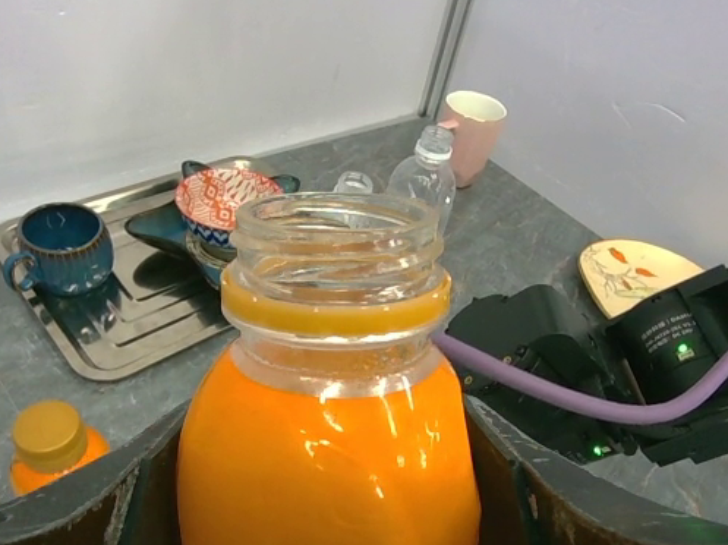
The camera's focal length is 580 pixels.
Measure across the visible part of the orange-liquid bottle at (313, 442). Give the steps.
True size ~ 5.2 cm
Edges: (180, 442), (466, 442)
Size in pixels = 466 - 180 = 286 px
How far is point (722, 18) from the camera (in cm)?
64.2
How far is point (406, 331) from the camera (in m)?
0.10
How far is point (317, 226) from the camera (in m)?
0.10
